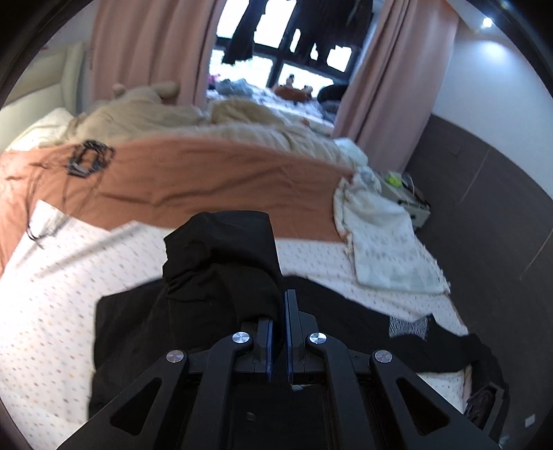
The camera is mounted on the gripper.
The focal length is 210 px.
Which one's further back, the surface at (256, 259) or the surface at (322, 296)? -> the surface at (322, 296)
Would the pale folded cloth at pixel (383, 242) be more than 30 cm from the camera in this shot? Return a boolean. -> true
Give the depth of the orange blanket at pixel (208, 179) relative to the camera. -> about 52.5 cm
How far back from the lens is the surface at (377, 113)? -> about 111.7 cm
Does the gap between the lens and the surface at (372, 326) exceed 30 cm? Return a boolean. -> true
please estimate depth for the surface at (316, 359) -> about 6.8 cm
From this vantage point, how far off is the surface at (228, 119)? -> about 75.5 cm
